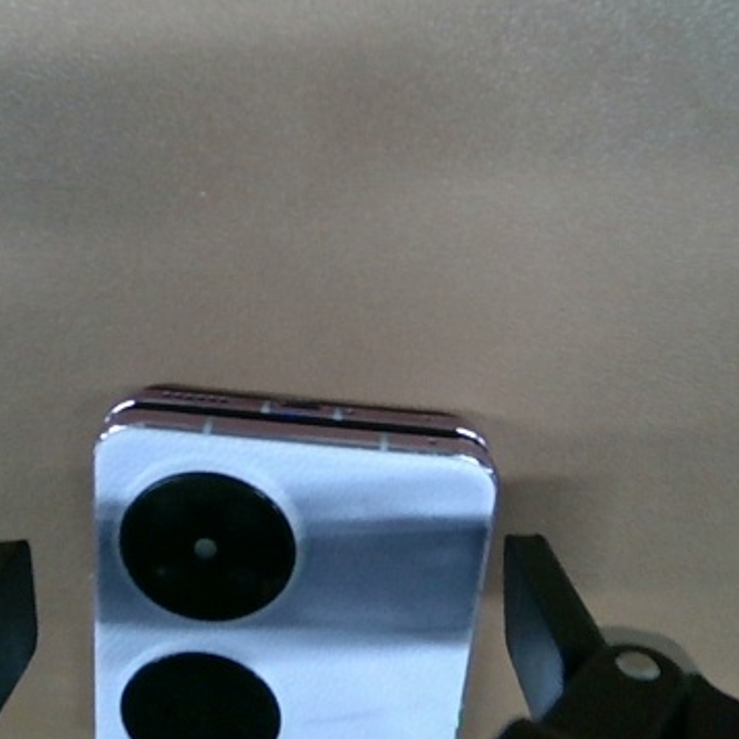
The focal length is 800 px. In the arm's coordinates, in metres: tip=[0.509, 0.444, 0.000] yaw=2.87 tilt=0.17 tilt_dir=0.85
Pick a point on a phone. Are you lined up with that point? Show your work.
Phone: pixel (298, 581)
Spot straight below the gripper: (270, 552)
Gap right in the picture ~ 0.007 m
Gap up in the picture ~ 0.007 m (measured parallel to the ground, though from here the point appears below the landing spot)
Picture right, in the arm's axes = (cos(yaw), sin(yaw)) = (cos(2.87), sin(2.87)) = (-0.963, 0.268)
Picture up, in the arm's axes = (-sin(yaw), cos(yaw)) = (-0.268, -0.963)
Move = gap right * picture right + gap up * picture up = 0.007 * (-0.963, 0.268) + 0.007 * (-0.268, -0.963) = (-0.009, -0.005) m
New position = tip + move = (0.509, 0.444) + (-0.009, -0.005) = (0.500, 0.439) m
Length of the move = sqrt((-0.009)**2 + (-0.005)**2) = 0.010 m
Lined up (within 0.02 m)? 0.010 < 0.02, so yes
